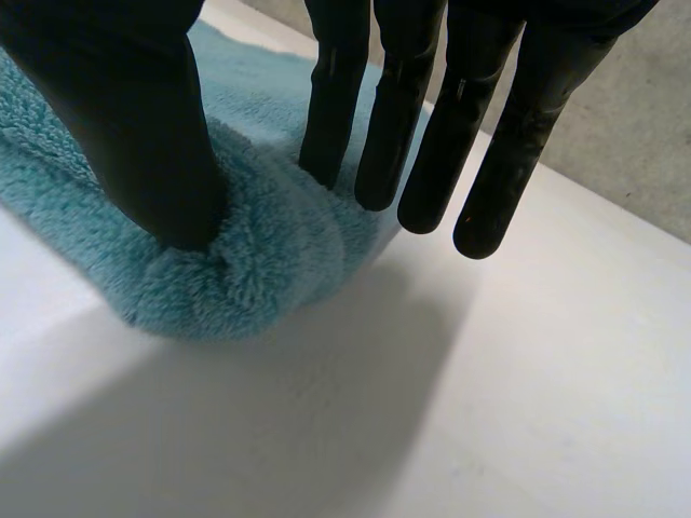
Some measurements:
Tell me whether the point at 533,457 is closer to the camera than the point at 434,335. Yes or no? yes
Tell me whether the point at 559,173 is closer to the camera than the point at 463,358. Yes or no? no
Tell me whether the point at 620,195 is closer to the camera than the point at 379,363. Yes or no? no
